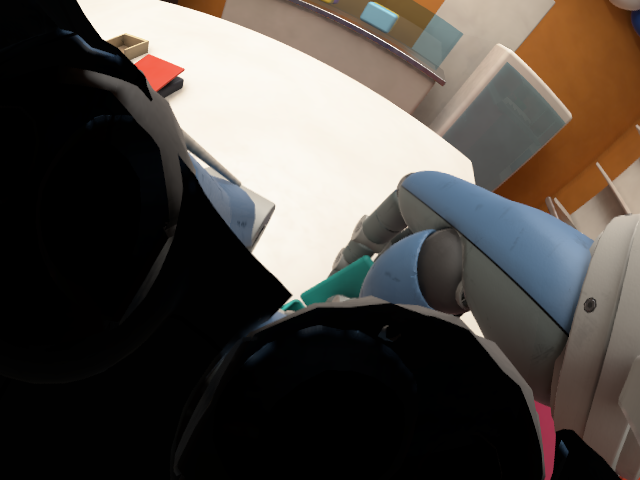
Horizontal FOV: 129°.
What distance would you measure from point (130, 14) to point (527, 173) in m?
3.597

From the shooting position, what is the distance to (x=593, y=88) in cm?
156.8

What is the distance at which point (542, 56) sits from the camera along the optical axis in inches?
65.45

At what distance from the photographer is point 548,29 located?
1.449 meters

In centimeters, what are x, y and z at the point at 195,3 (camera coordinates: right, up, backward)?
(-146.2, 277.8, -229.2)

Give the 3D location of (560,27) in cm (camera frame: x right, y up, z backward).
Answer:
(216.7, 191.5, -136.9)

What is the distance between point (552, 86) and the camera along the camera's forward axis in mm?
1807

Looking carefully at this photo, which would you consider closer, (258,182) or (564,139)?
(258,182)

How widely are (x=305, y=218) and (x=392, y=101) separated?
2083 millimetres

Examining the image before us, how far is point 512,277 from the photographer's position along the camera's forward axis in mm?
72

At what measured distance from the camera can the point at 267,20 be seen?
1858 mm

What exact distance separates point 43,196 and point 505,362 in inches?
2.14

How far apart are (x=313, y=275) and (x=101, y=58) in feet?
1.286

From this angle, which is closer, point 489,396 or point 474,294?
point 489,396

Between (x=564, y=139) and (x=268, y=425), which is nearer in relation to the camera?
(x=268, y=425)

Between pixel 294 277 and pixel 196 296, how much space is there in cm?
36.4

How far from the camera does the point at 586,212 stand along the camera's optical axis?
1.789 meters

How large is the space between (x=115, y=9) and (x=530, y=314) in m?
1.319

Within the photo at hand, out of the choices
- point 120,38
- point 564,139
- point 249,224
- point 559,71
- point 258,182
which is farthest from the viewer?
point 564,139

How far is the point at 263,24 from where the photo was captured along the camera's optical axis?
74.54 inches

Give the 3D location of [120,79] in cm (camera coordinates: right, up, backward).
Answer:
(-1.3, 1.1, -1.4)

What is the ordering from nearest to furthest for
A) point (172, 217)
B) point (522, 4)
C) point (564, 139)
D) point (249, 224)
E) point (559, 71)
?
1. point (172, 217)
2. point (249, 224)
3. point (522, 4)
4. point (559, 71)
5. point (564, 139)

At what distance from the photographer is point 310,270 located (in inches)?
15.77
